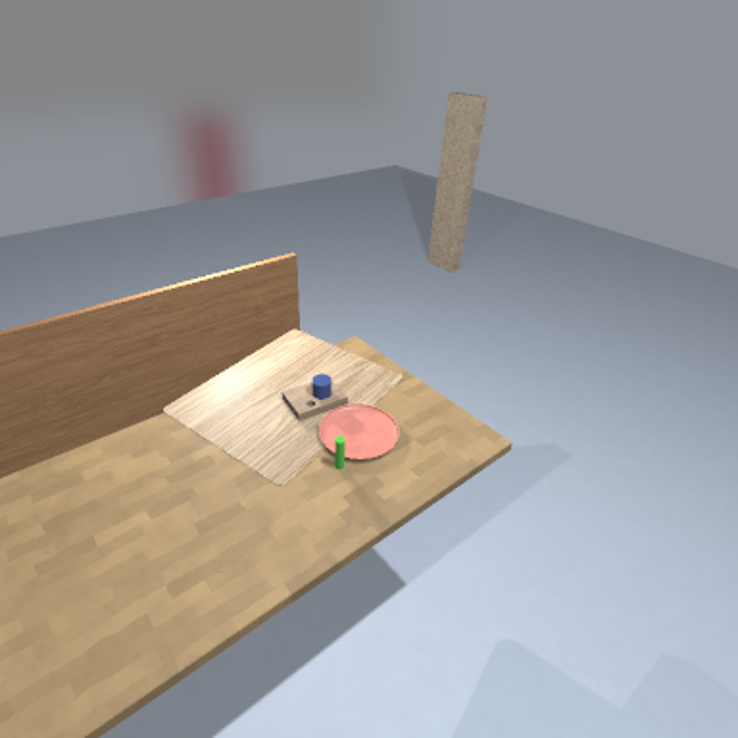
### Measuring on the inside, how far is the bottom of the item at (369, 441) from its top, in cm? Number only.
1

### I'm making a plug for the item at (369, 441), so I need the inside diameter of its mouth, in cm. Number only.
18

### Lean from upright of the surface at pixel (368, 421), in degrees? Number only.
88

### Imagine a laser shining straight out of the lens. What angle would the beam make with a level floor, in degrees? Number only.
36

